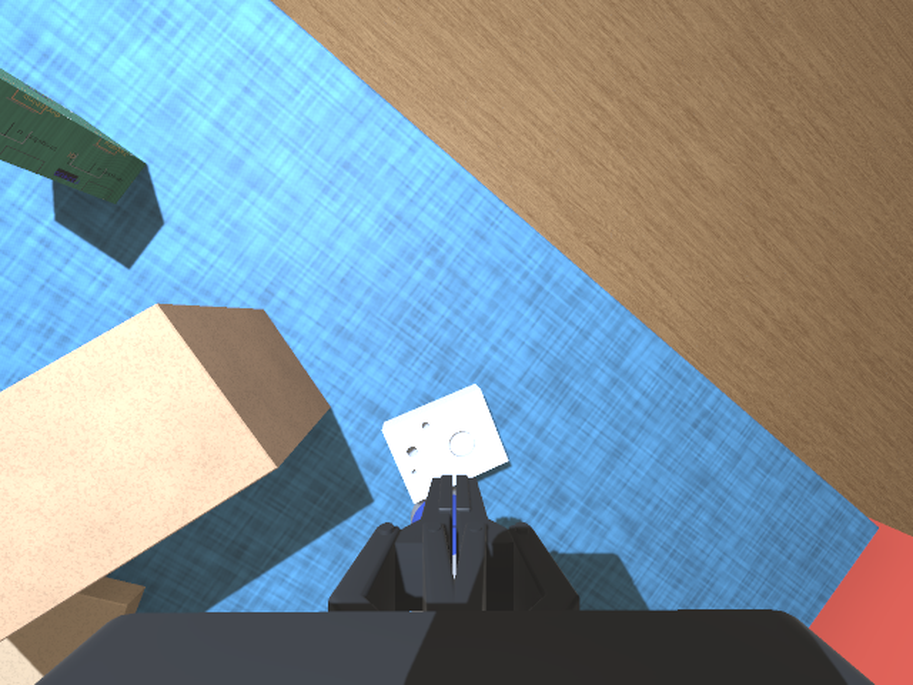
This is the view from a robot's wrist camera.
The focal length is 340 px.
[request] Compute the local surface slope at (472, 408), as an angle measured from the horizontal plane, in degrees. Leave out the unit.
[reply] 0
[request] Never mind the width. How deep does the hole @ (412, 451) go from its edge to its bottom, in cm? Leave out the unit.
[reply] 1.1
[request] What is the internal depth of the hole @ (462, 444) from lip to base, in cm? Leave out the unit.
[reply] 0.5
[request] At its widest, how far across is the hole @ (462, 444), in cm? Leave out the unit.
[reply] 2.4
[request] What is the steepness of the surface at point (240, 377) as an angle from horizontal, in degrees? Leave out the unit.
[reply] 90
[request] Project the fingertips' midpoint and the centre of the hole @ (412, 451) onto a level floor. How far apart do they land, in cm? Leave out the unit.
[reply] 3.9
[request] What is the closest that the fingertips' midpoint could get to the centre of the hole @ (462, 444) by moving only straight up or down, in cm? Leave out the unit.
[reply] 4.0
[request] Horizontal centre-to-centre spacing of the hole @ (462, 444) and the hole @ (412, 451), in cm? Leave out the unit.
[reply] 4.4
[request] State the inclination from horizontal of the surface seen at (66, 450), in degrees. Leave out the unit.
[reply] 0
